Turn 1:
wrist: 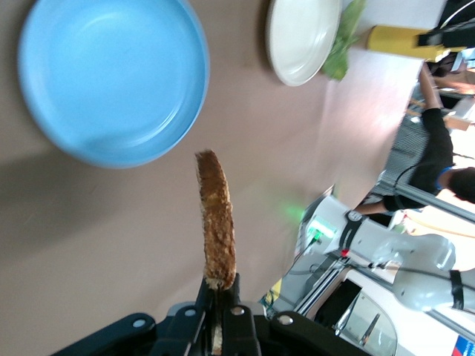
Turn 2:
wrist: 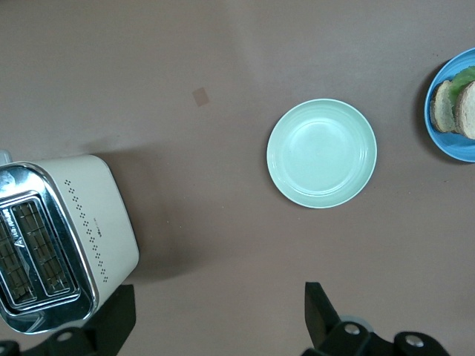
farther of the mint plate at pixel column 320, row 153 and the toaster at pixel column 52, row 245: The mint plate.
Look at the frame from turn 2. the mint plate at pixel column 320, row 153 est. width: 0.199 m.
